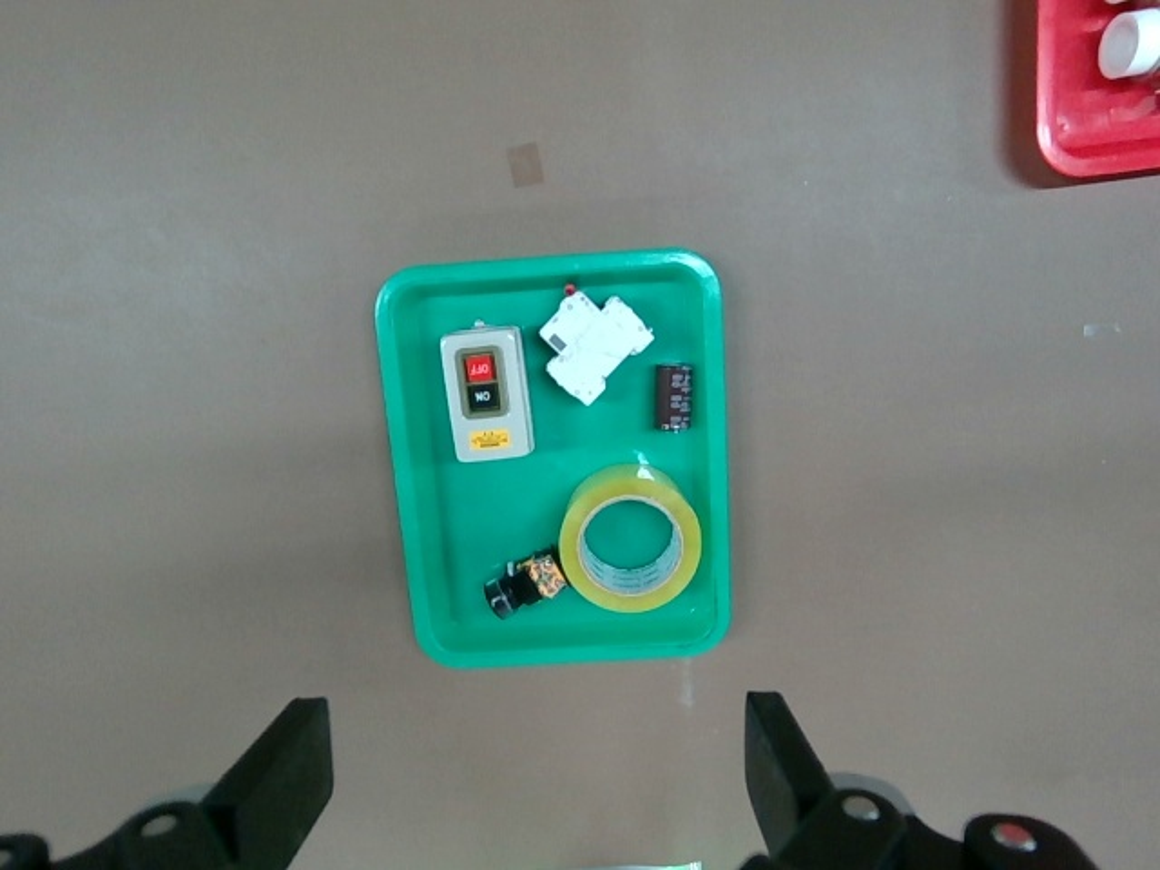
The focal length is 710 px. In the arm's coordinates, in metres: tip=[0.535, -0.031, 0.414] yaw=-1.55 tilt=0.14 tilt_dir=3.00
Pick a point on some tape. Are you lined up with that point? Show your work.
Tape: pixel (626, 589)
Where the gripper would land: (584, 404)
Error right in the image ≈ 0.032 m
Error up in the image ≈ -0.144 m
Image right, in the arm's axes = (cos(yaw), sin(yaw)) = (cos(-1.55), sin(-1.55)) = (0.021, -1.000)
Image up, in the arm's axes = (-sin(yaw), cos(yaw)) = (1.000, 0.021)
Move = error right × image right + error up × image up = 0.032 × (0.021, -1.000) + (-0.144) × (1.000, 0.021) = (-0.143, -0.035) m
New position = tip + move = (0.535, -0.031) + (-0.143, -0.035) = (0.392, -0.066) m
Distance to move = √((-0.143)² + (-0.035)²) = 0.147 m
Lined up (within 0.02 m)? 0.147 ≥ 0.02, so no
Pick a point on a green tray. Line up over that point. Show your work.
Green tray: pixel (468, 515)
Where the gripper would land: (584, 404)
Error right in the image ≈ -0.099 m
Error up in the image ≈ -0.093 m
Image right, in the arm's axes = (cos(yaw), sin(yaw)) = (cos(-1.55), sin(-1.55)) = (0.021, -1.000)
Image up, in the arm's axes = (-sin(yaw), cos(yaw)) = (1.000, 0.021)
Move = error right × image right + error up × image up = -0.099 × (0.021, -1.000) + (-0.093) × (1.000, 0.021) = (-0.095, 0.097) m
New position = tip + move = (0.535, -0.031) + (-0.095, 0.097) = (0.440, 0.066) m
Distance to move = √((-0.095)² + 0.097²) = 0.136 m
Lined up to begin with (within 0.02 m)? 0.136 ≥ 0.02, so no
